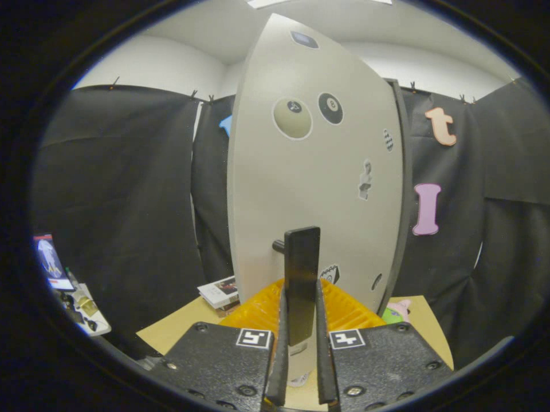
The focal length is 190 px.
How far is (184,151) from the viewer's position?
1072 mm

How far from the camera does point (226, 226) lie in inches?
43.80

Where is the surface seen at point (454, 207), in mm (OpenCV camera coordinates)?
(894, -5, 621)

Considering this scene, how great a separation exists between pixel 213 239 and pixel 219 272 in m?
0.271

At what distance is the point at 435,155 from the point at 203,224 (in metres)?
1.422

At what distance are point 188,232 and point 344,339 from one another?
49.05 inches

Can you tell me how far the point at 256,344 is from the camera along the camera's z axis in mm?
59

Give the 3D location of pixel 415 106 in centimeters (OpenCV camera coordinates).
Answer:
(70.4, -62.7, 63.6)

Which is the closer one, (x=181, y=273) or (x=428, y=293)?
(x=428, y=293)

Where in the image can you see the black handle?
[301, 274]

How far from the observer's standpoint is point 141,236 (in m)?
0.905

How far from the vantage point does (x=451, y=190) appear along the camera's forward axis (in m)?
0.623

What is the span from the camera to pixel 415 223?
0.712 metres

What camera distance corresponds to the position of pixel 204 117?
106.8 cm

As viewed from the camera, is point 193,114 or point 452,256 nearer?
point 452,256

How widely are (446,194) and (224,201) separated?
4.011 feet

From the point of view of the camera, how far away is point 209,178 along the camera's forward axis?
1.110 meters

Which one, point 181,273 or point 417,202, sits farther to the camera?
point 181,273
